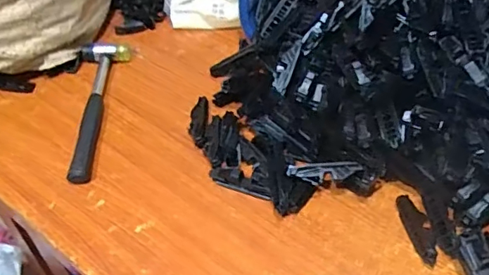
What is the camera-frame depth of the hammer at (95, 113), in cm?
61.3
